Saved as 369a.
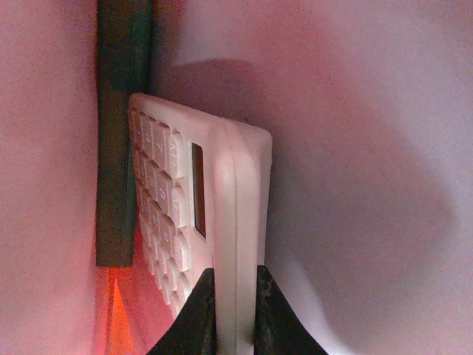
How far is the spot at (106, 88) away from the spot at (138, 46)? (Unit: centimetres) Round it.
3cm
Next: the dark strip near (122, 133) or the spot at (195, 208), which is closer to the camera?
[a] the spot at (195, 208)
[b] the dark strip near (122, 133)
a
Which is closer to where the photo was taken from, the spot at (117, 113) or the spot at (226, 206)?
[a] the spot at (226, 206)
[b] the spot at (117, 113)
a
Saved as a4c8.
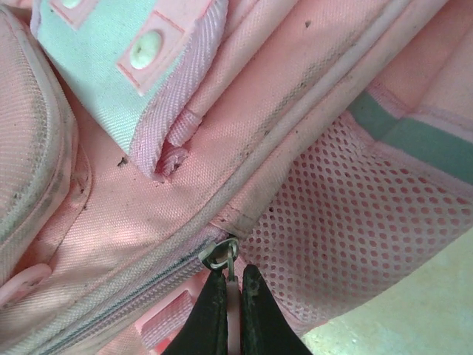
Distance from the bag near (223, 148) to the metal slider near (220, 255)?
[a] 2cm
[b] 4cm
b
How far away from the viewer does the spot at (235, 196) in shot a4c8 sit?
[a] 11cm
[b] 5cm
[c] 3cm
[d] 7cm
a
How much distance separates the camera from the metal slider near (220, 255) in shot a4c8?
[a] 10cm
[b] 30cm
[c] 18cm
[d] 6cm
a
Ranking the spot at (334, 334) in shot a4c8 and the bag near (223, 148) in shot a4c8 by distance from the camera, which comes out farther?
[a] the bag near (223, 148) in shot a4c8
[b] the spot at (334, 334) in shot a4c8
b
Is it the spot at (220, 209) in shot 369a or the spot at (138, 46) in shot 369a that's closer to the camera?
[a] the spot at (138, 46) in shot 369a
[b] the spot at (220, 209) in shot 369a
b
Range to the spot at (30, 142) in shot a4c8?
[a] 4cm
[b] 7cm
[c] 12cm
c
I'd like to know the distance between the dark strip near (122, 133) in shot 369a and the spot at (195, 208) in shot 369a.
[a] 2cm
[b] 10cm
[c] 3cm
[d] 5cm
b
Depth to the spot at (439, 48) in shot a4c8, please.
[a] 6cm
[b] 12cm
b
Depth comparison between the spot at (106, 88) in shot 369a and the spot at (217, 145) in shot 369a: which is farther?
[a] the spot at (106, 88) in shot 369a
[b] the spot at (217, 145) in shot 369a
a
